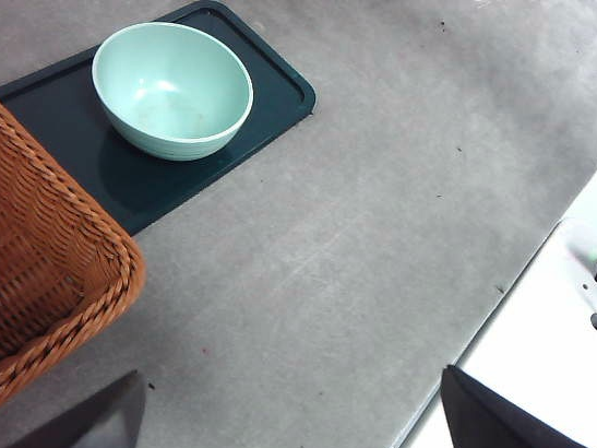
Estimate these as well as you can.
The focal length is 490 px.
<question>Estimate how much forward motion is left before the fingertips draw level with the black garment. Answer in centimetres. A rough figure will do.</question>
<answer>Not in this picture.</answer>
